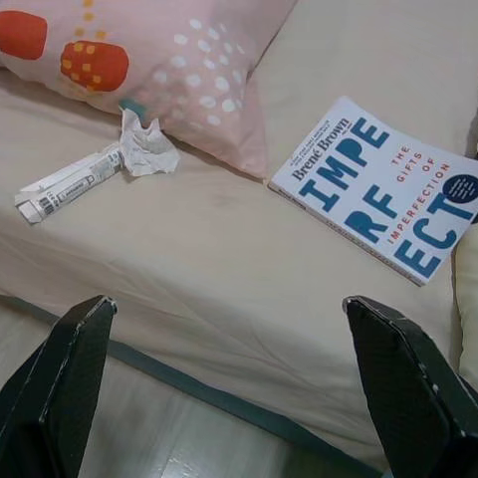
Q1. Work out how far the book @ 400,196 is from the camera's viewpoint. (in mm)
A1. Approx. 459 millimetres.

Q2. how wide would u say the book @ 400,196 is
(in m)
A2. Approx. 0.201 metres.

